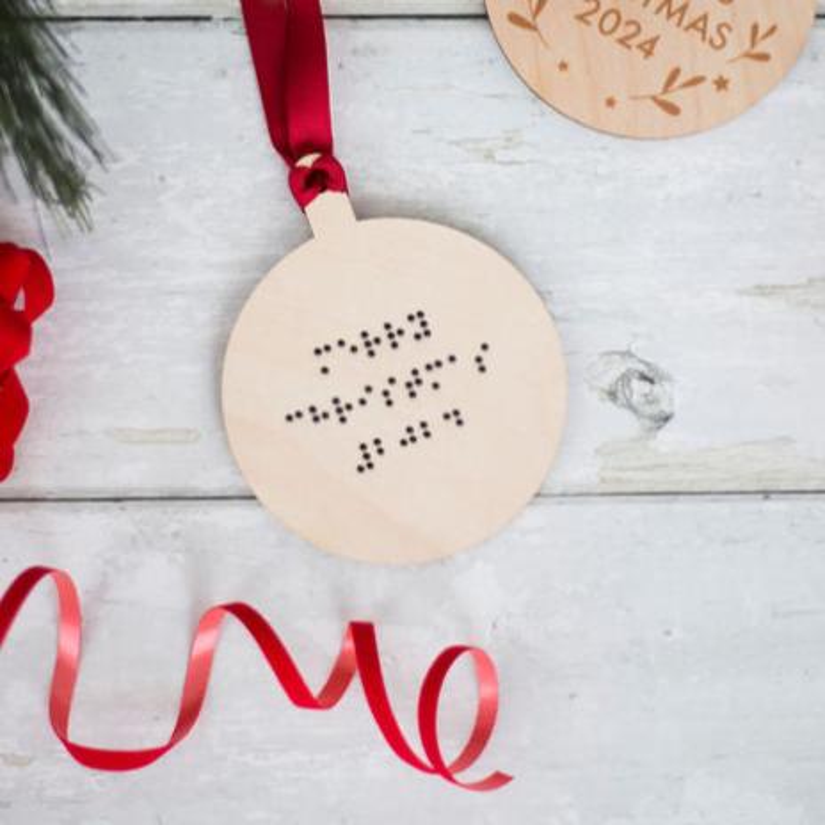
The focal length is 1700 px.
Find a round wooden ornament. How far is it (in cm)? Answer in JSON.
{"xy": [393, 388], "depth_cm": 39.5}
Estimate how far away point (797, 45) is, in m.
0.389
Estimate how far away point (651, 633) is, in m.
0.414
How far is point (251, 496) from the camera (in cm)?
40.9
